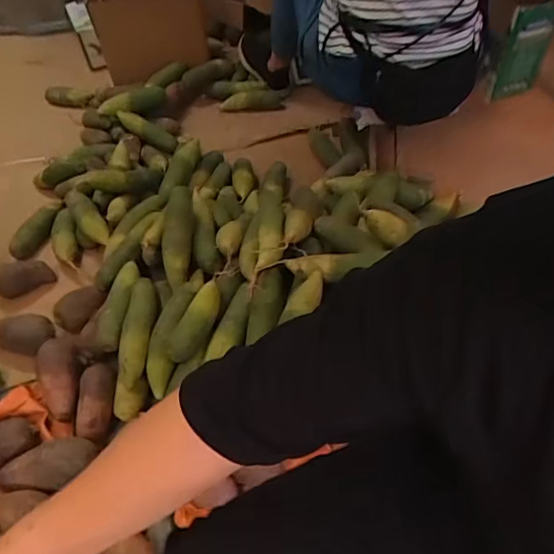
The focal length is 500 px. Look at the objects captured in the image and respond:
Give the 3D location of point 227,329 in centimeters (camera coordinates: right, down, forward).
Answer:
(-8.7, 9.4, 90.0)

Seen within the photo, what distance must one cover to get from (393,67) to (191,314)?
68.3cm

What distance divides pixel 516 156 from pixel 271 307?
1109 millimetres

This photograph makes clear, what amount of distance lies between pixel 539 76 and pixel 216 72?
0.975m

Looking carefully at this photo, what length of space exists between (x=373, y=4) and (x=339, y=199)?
400 millimetres

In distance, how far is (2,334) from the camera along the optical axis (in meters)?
1.010

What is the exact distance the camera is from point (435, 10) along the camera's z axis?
103.0 cm

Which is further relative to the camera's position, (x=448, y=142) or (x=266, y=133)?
(x=266, y=133)

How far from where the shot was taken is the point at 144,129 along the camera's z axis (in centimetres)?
145.9

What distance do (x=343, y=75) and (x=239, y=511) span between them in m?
0.955

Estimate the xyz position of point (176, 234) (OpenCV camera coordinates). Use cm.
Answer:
(-19.8, -8.3, 98.9)

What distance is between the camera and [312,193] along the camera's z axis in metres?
1.156

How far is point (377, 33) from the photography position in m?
1.058

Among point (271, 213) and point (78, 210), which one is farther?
point (78, 210)

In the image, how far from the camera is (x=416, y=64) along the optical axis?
1.097m

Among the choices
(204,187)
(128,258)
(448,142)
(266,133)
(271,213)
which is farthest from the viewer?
(266,133)

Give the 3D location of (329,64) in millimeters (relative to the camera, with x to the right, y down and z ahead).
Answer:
(116, -474, 1124)

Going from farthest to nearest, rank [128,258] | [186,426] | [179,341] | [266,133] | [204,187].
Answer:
[266,133], [204,187], [128,258], [179,341], [186,426]

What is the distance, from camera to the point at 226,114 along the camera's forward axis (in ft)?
5.224

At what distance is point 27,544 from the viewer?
36.0cm

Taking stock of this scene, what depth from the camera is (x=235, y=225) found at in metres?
1.032

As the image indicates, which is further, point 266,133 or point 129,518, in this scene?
point 266,133

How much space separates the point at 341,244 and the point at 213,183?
440mm
